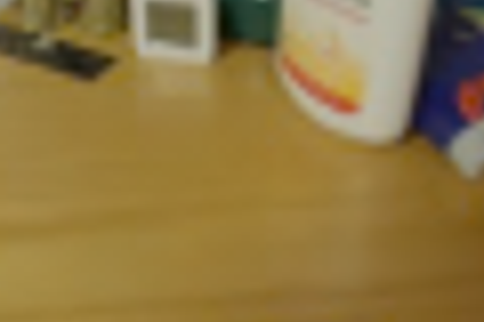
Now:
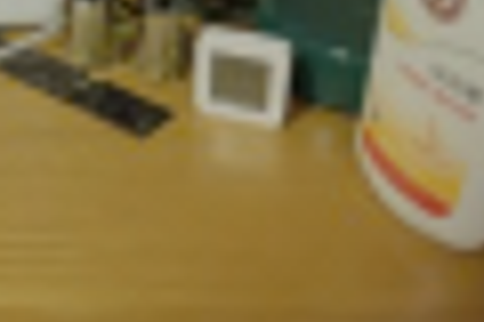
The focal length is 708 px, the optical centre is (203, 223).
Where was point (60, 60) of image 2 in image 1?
[15, 27]
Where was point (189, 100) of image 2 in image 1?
[130, 47]
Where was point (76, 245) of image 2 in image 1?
[39, 170]
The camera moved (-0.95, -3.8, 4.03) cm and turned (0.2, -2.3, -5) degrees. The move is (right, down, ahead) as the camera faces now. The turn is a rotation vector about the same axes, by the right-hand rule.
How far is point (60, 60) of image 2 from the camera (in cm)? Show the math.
Same point in image 1: (15, 27)
Lens distortion: too large to triangulate
Depth by eye ≈ 37.1 cm
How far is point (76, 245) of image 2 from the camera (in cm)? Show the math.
Same point in image 1: (39, 170)
Lens distortion: small
With the camera's turn undone = (39, 170) rotated by (-0.2, 2.3, 5) degrees = (74, 160)
Parallax in y = 160 - 245 = -85 px
Pixels from centre = 160 - 223 = -63 px
Depth = (focal length × move down - pixels from centre × move ahead) / parallax = (708 × (-3.8) - (-63) × 4.03) / (-85) = (-2690.4 - (-253.89)) / (-85) = -2436.51 / (-85) = 28.7 cm
